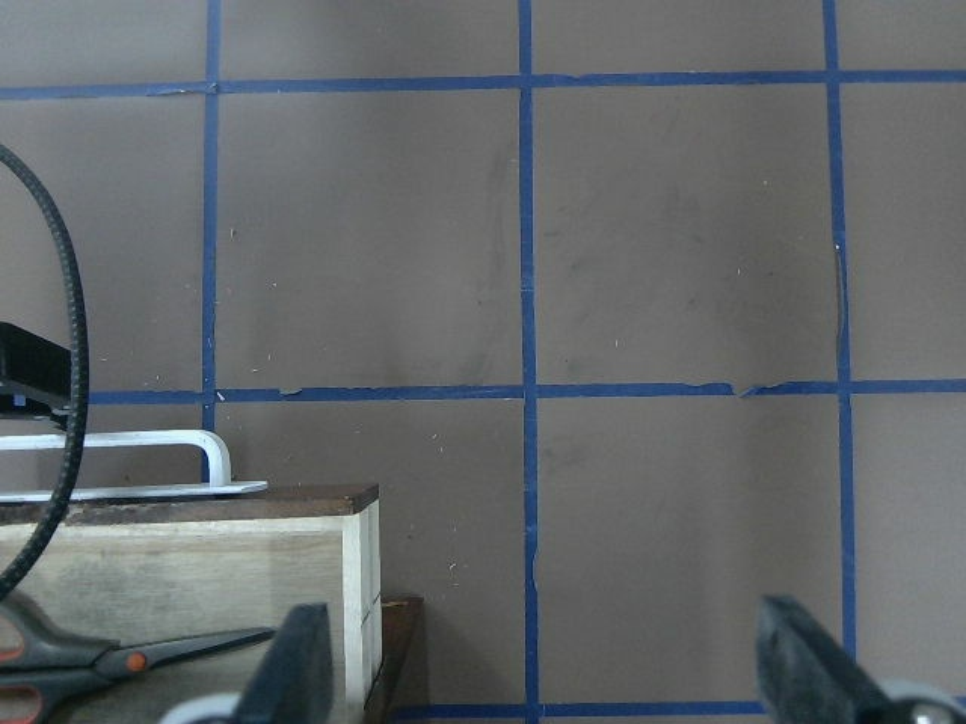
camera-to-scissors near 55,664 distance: 0.349 m.
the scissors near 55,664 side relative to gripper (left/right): Left.
